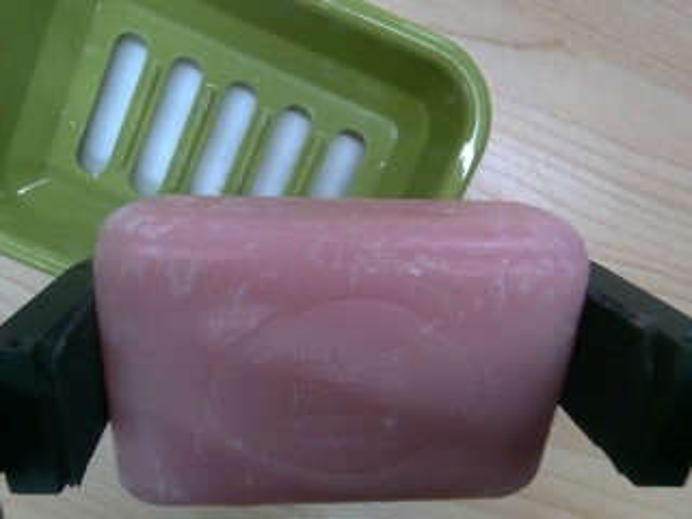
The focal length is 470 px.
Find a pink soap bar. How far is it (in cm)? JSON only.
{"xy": [338, 331], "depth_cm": 6.6}
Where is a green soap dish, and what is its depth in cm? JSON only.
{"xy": [113, 102], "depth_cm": 13.8}
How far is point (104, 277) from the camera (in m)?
0.065
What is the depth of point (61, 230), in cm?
12.8
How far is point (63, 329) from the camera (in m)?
0.063
